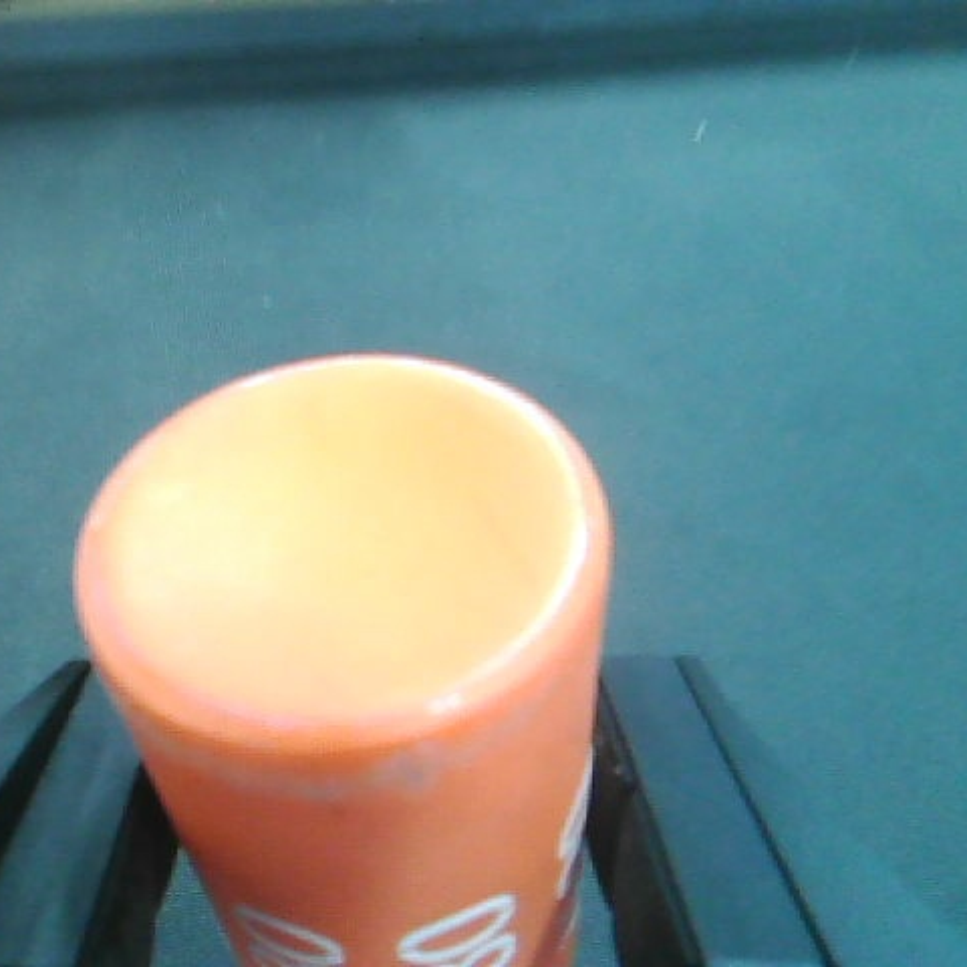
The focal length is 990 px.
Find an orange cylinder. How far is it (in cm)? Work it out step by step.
Pixel: (353, 585)
Opposite edges: (93, 660), (599, 660)
Size in pixels = 599 − 93 = 506 px
Actual size ≈ 4.0 cm
Distance = focal length × actual size ÷ size in pixels = 990 × 4.0 ÷ 506 = 7.8 cm
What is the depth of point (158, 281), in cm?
66.2
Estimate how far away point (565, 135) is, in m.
0.81
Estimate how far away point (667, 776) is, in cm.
8.6
